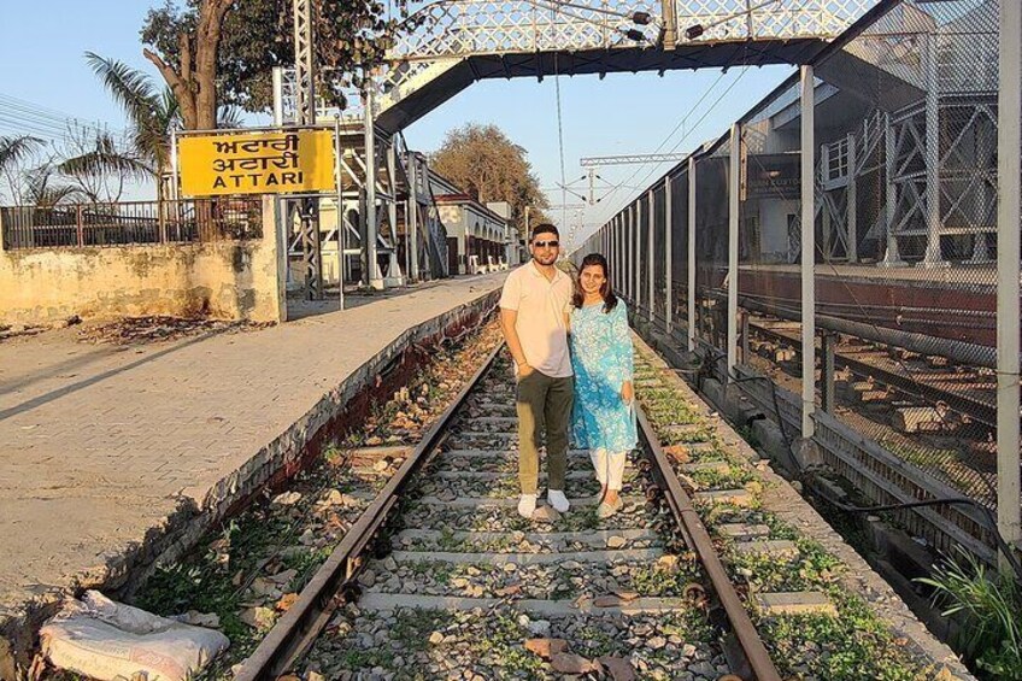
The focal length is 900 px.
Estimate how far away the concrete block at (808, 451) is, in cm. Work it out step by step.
Opposite edges: (800, 437), (810, 469)
Actual span ≈ 23.8 cm
Span in the image = sqrt((810 - 800)^2 + (469 - 437)^2) = 34 px
Distance from the camera = focal length * actual span / span in the image = 900 * 23.8 / 34 = 630.0 cm
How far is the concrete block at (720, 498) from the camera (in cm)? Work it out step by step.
Opposite edges: (694, 497), (752, 497)
Actual span ≈ 37.7 cm
Span in the image = 752 - 694 = 58 px
Distance from the camera = focal length * actual span / span in the image = 900 * 37.7 / 58 = 585.0 cm
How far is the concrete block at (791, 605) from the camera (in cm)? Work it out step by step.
Opposite edges: (758, 603), (834, 604)
Actual span ≈ 34.7 cm
Span in the image = sqrt((834 - 758)^2 + (604 - 603)^2) = 76 px
Distance from the camera = focal length * actual span / span in the image = 900 * 34.7 / 76 = 410.9 cm
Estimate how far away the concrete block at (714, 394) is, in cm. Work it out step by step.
Opposite edges: (714, 378), (714, 408)
Actual span ≈ 33.4 cm
Span in the image = 408 - 378 = 30 px
Distance from the camera = focal length * actual span / span in the image = 900 * 33.4 / 30 = 1002.0 cm
